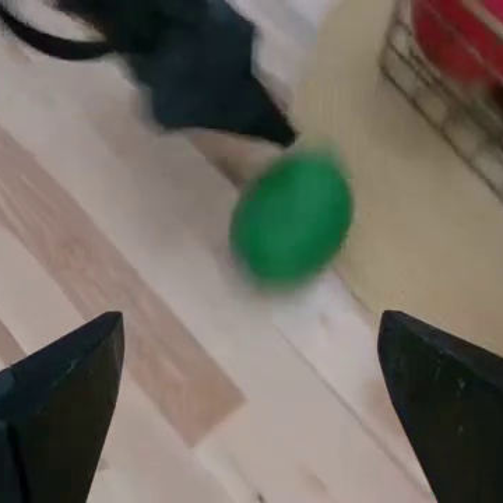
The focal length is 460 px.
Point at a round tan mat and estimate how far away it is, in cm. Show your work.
Pixel: (415, 238)
Endpoints: (365, 303), (501, 203)
Apparent span = sqrt((501 - 365)^2 + (303 - 203)^2) = 169 px
Physical span ≈ 11.5 cm
Distance = focal length * physical span / apparent span = 460 * 11.5 / 169 = 31.3 cm
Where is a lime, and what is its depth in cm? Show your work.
Pixel: (292, 215)
Endpoints: (246, 267), (341, 172)
Apparent span = sqrt((341 - 246)^2 + (267 - 172)^2) = 134 px
Physical span ≈ 7.6 cm
Distance = focal length * physical span / apparent span = 460 * 7.6 / 134 = 26.1 cm
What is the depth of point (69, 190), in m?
0.324
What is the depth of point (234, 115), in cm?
24.1
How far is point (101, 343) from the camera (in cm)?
8.6
